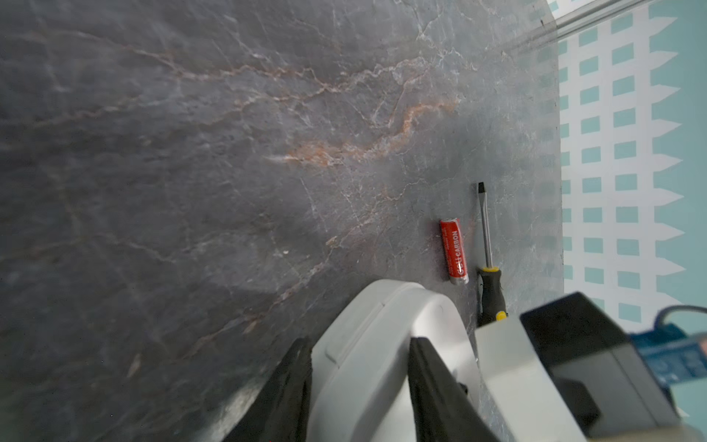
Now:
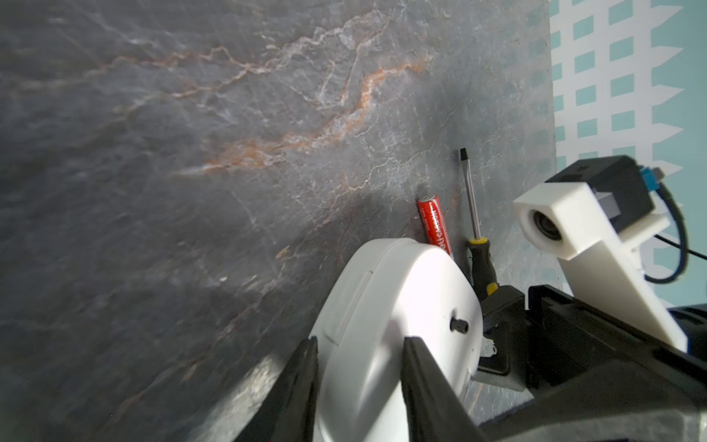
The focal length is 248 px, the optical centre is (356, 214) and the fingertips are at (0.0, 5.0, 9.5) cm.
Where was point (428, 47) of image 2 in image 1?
[458, 92]
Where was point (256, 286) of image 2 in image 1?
[308, 264]
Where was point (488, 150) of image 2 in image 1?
[501, 188]
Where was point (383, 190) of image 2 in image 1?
[413, 206]
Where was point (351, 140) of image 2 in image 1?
[392, 157]
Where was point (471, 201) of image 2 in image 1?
[485, 231]
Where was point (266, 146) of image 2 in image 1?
[330, 150]
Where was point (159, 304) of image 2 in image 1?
[238, 261]
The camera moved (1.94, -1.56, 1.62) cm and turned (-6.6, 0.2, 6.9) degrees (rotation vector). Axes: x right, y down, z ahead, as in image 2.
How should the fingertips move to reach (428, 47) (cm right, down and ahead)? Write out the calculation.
Match in image 1: (458, 92)
Lens distortion: small
With the camera's turn undone = (458, 92) rotated by (6.6, -0.2, -6.9) degrees = (446, 42)
Disparity in x = 446 - 428 = 18 px
Pixels from centre = 446 - 356 = 90 px
Depth = (focal length * move right - pixels from centre * move ahead) / disparity = (248 * 1.94 - 90 * 1.62) / 18 = (481.12 - 145.8) / 18 = 335.32 / 18 = 18.6 cm
Right of the camera ≈ 5.4 cm
Down from the camera ≈ -11.7 cm
From the fingertips = (right, down, depth) - fingertips = (5.4, -11.7, 18.6) - (0.0, 5.0, 9.5) = (5.4, -16.7, 9.1) cm
Would closing now pinch that exact spot? no
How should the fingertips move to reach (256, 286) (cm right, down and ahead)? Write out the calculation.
Match in image 1: (308, 264)
Lens distortion: small
With the camera's turn undone = (308, 264) rotated by (6.6, -0.2, -6.9) degrees = (313, 240)
Disparity in x = 313 - 256 = 57 px
Pixels from centre = 313 - 356 = -43 px
Depth = (focal length * move right - pixels from centre * move ahead) / disparity = (248 * 1.94 - (-43) * 1.62) / 57 = (481.12 - (-69.66)) / 57 = 550.78 / 57 = 9.7 cm
Right of the camera ≈ -3.9 cm
Down from the camera ≈ 2.6 cm
From the fingertips = (right, down, depth) - fingertips = (-3.9, 2.6, 9.7) - (0.0, 5.0, 9.5) = (-3.9, -2.4, 0.2) cm
Would closing now pinch that exact spot? no
